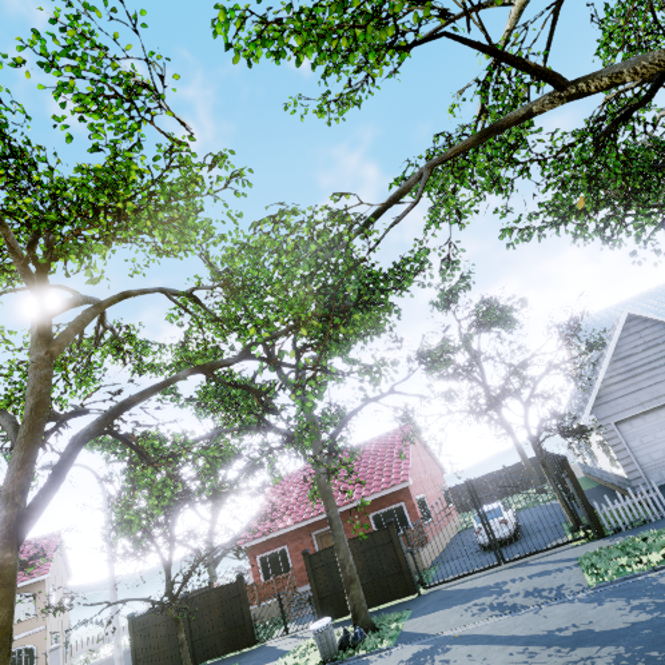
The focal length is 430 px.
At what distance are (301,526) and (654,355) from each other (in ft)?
61.7

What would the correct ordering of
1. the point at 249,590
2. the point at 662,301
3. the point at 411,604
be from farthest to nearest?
the point at 662,301 → the point at 249,590 → the point at 411,604

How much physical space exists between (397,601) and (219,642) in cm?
777

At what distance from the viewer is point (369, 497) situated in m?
22.1

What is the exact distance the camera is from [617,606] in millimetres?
8778

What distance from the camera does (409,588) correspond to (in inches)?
619

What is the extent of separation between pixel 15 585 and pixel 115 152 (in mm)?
7309

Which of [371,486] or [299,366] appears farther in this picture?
[371,486]

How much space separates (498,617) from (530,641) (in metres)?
2.29

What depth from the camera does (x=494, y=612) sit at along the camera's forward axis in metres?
11.3

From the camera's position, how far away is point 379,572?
16.3 metres

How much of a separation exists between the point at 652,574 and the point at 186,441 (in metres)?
11.6

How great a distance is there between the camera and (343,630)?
13351mm

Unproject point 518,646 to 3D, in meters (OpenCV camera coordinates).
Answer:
(3.83, 6.38, 8.81)

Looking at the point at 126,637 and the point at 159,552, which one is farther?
the point at 126,637

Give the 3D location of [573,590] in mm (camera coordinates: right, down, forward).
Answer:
(6041, 6406, 10611)

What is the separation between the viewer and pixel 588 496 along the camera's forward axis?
2176 centimetres

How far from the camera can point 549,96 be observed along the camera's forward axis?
5.80 m

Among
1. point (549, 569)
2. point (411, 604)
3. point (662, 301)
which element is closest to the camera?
point (549, 569)

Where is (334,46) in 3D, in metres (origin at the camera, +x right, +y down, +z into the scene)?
(0.04, -3.90, 5.62)

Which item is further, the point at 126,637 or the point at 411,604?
the point at 126,637

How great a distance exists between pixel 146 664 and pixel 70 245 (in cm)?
1992

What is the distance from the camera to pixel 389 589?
1607cm
